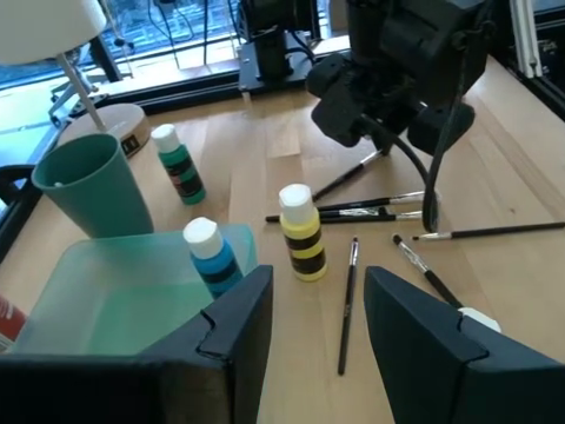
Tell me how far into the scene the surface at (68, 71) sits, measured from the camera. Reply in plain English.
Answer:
Approximately 532 mm.
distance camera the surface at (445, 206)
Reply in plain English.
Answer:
Roughly 403 mm from the viewpoint.
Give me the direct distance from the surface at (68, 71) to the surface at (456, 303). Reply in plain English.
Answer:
approx 566 mm
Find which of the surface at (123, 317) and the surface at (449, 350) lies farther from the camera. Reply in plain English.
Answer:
The surface at (123, 317) lies farther out.
